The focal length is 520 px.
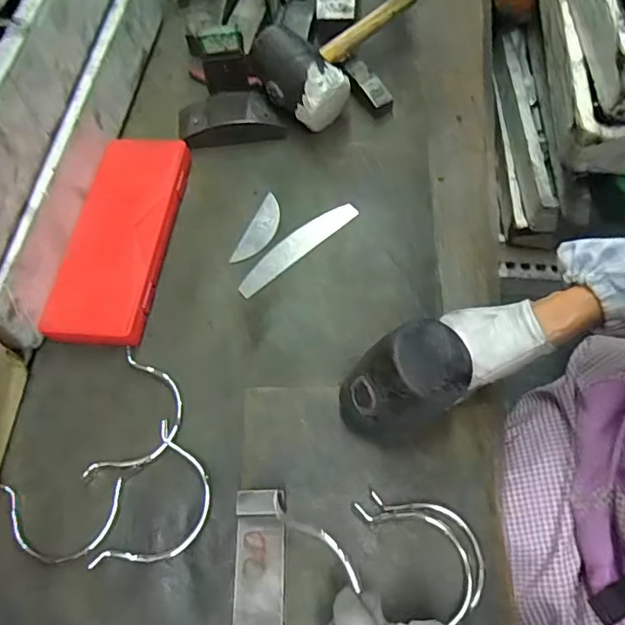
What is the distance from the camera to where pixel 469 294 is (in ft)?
1.736

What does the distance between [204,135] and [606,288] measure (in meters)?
0.465

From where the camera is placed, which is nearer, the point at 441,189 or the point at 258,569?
the point at 258,569

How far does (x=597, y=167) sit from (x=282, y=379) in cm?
60.9

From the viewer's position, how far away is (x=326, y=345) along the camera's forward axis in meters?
0.513

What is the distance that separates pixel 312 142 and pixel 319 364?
0.297m

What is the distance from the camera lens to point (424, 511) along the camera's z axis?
43.4 cm

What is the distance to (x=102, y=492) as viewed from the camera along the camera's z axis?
0.467 m

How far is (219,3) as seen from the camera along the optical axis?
2.326 ft

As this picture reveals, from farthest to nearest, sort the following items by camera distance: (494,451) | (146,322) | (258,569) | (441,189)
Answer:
(441,189) > (146,322) > (494,451) > (258,569)

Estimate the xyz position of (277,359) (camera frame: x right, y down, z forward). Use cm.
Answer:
(-3.4, 4.5, 51.1)

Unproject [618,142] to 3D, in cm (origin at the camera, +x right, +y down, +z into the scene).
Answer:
(43.7, -24.3, 75.0)

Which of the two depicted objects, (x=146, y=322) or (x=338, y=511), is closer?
(x=338, y=511)

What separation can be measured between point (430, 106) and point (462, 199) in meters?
0.149

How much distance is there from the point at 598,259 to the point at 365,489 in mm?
263

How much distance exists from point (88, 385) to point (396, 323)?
1.004 feet

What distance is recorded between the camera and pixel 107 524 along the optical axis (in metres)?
0.447

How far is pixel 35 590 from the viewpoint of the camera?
42.8 centimetres

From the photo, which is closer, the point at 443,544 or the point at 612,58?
the point at 443,544

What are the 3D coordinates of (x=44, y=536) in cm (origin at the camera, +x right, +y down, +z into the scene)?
(-23.0, 19.2, 45.0)

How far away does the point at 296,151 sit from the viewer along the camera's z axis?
0.646 metres

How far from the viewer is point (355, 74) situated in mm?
650

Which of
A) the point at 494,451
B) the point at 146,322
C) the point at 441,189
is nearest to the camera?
the point at 494,451
